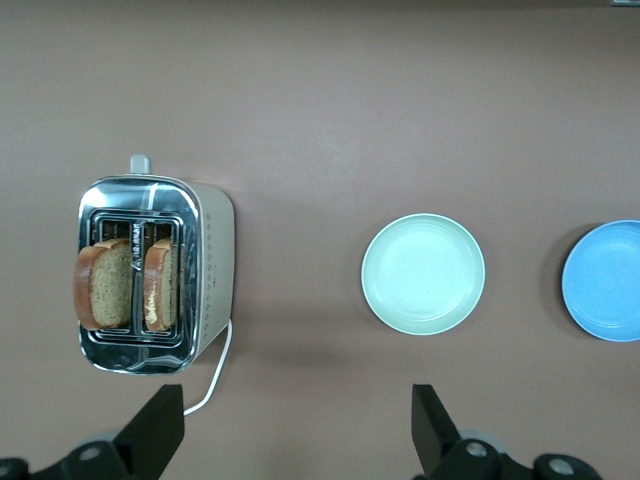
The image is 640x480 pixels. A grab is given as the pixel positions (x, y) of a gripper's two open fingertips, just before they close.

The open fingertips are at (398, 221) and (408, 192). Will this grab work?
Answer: No

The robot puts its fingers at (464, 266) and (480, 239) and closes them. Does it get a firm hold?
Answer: No

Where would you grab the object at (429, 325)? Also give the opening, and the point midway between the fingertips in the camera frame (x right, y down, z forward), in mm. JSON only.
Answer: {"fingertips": [[381, 326], [397, 305]], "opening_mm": 44, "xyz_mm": [112, 120, 648]}

